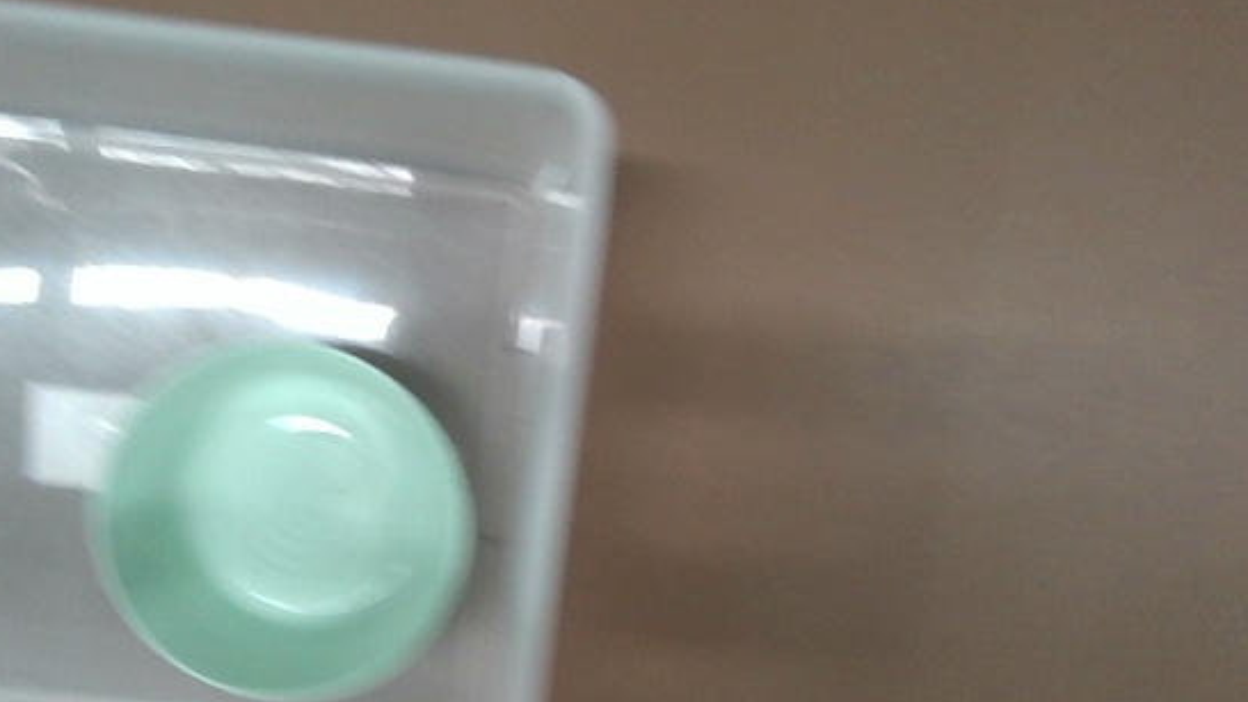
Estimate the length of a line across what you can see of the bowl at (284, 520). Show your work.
Actual size ≈ 12.1 cm
Edges: (178, 666), (392, 380)
Size in pixels = √((392 − 178)² + (666 − 380)²) = 357 px
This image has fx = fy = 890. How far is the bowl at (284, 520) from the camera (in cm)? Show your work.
Depth = focal length × actual size / size in pixels = 890 × 12.1 / 357 = 30.2 cm
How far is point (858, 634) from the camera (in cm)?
35.3
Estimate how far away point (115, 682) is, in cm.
34.1
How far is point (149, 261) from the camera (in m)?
0.315
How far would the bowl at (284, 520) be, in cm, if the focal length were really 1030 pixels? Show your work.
Depth = focal length × actual size / size in pixels = 1030 × 12.1 / 357 = 34.9 cm
